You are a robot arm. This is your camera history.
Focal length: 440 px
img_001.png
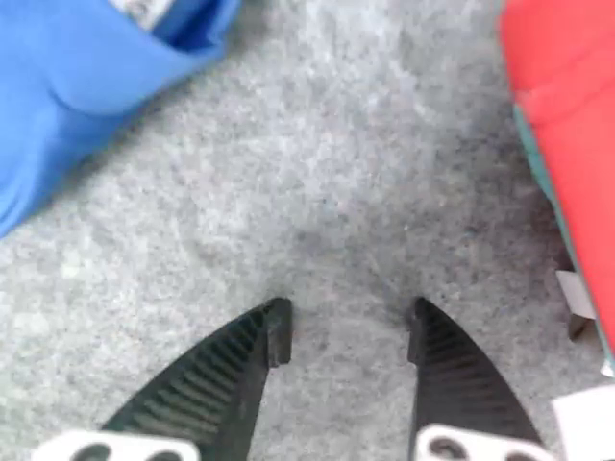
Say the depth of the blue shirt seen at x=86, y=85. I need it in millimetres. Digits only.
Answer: 96
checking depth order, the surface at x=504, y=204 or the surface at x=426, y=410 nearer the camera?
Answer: surface at x=426, y=410
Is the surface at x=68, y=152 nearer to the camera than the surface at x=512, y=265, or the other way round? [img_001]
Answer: surface at x=68, y=152
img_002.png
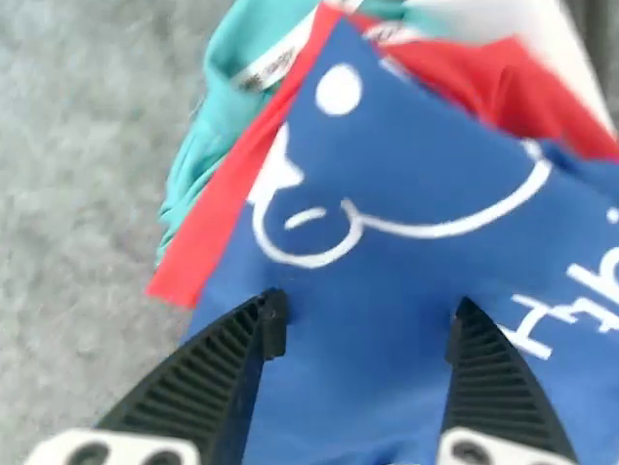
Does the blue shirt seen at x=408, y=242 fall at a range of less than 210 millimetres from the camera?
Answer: yes
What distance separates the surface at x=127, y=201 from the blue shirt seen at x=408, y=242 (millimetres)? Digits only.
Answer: 137
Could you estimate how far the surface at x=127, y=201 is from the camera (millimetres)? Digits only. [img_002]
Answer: 207
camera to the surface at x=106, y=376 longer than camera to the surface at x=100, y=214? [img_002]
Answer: yes
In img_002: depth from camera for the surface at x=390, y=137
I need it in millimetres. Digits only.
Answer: 126
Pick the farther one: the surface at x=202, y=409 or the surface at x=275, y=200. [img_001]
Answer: surface at x=275, y=200
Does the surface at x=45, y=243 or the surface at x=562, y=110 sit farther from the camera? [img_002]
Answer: surface at x=45, y=243
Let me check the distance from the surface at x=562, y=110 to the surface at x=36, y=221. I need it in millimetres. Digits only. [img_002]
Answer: 225
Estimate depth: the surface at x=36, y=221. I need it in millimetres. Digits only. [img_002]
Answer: 210
